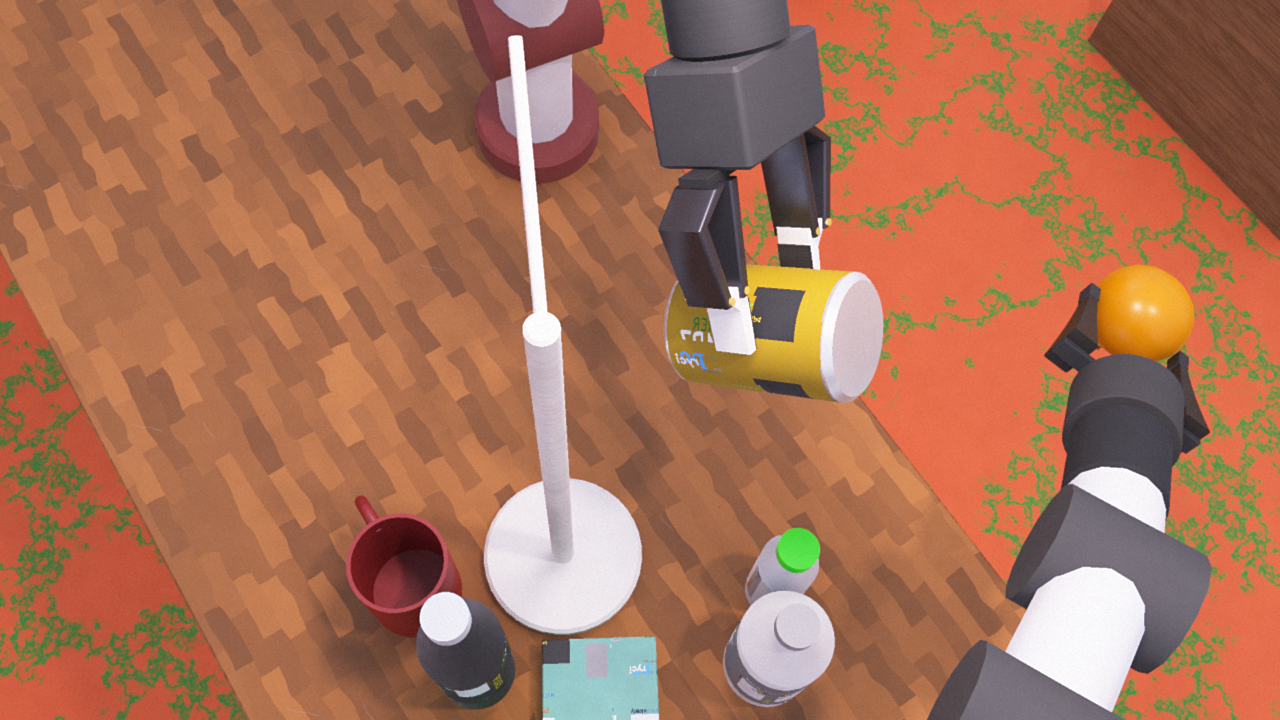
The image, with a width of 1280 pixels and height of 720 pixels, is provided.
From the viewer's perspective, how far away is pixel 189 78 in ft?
3.80

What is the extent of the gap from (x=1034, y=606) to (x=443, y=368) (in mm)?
552

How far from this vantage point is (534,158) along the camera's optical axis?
3.597 ft

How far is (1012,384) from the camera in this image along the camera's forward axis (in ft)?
6.00

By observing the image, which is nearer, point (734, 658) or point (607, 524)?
point (734, 658)

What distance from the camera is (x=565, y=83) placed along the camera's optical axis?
1.05 m

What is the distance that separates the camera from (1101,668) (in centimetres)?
65.1

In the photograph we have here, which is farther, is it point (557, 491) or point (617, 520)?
point (617, 520)

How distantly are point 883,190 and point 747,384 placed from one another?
1.33 m

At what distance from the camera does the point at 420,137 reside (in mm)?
1141

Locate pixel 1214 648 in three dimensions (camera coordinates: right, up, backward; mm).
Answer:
(807, -405, -1685)

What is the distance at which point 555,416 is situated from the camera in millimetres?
653

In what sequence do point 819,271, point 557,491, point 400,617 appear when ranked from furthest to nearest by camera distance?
point 400,617
point 557,491
point 819,271

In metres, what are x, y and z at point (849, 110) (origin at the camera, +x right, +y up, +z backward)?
(0.351, 0.417, -2.009)

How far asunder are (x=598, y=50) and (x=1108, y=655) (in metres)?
1.57

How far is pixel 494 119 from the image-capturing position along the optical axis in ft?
3.65

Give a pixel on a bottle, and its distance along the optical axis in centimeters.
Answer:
(778, 648), 82.4 centimeters

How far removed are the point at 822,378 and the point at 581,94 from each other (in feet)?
1.83
